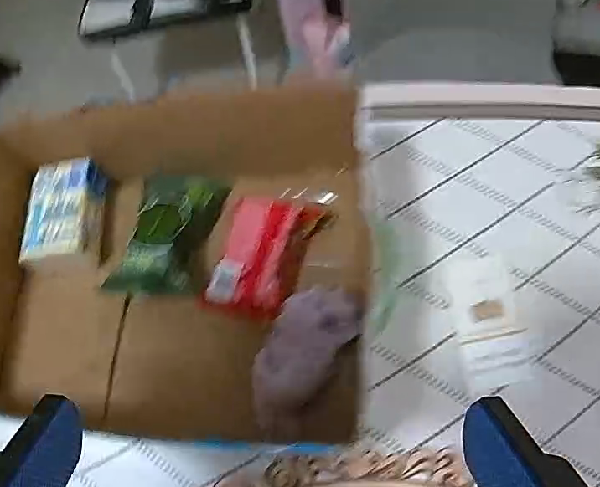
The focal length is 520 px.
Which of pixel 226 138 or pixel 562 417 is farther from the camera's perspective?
pixel 226 138

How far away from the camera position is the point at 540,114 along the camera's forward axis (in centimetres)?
46.4

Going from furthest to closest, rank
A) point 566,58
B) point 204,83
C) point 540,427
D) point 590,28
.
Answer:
point 204,83
point 566,58
point 590,28
point 540,427

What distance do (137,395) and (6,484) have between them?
334 millimetres

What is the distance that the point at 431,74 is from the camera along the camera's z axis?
34.32 inches

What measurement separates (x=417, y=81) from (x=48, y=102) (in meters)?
1.335

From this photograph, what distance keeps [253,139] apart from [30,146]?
0.215 m

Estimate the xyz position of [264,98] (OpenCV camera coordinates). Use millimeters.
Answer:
(-26, -111, 384)

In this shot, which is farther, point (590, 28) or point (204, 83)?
point (204, 83)

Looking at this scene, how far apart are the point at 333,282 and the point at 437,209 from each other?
4.44 inches

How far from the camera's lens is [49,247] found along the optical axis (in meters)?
0.407

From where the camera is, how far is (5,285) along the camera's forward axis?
425 millimetres

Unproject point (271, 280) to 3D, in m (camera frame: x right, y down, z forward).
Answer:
(-0.021, 0.027, 0.380)

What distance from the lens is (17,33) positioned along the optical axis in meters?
1.864

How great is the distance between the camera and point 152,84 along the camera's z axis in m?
1.561

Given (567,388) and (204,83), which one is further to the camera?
(204,83)

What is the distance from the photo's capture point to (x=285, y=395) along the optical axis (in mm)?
335

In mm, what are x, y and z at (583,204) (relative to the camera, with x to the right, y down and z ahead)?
(257, -37, 418)

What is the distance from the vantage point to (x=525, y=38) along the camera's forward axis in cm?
86.7

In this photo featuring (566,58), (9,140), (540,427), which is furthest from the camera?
(566,58)

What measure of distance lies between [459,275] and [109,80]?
154.2 centimetres

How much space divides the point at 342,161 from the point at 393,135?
64 millimetres

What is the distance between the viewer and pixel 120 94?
1563mm
